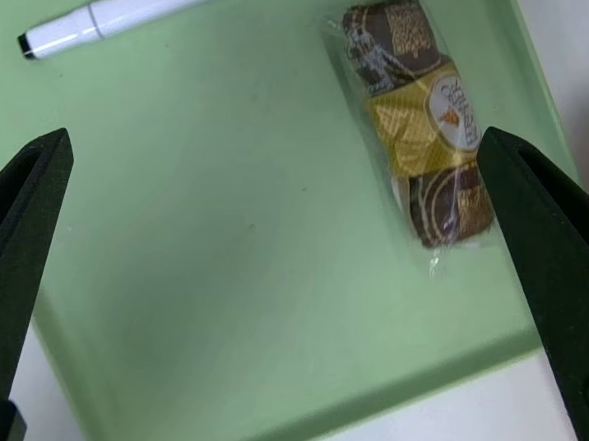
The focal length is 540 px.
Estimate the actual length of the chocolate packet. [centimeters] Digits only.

11.4

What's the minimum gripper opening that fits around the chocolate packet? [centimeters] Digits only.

4.3

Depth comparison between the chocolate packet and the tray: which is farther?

tray

